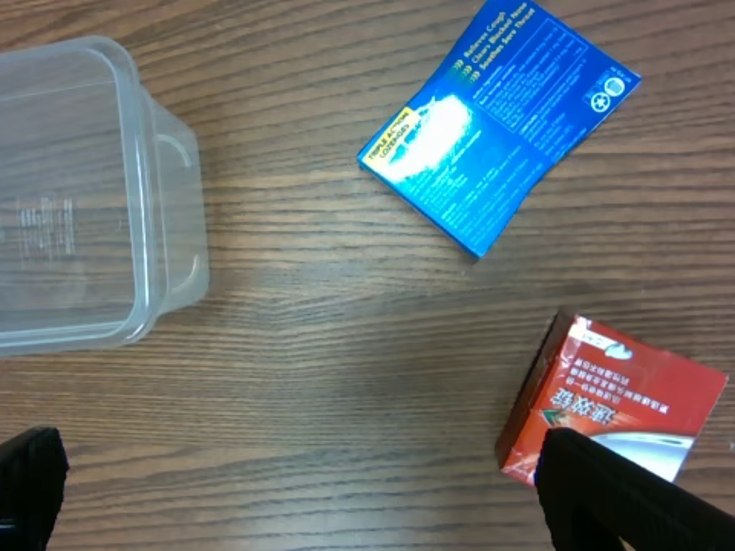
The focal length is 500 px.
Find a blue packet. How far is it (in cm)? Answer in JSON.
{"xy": [524, 89], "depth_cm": 23.7}
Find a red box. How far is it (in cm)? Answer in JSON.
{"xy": [610, 387], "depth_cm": 22.9}
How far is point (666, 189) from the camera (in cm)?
25.4
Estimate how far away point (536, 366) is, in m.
0.259
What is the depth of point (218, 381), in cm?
30.5
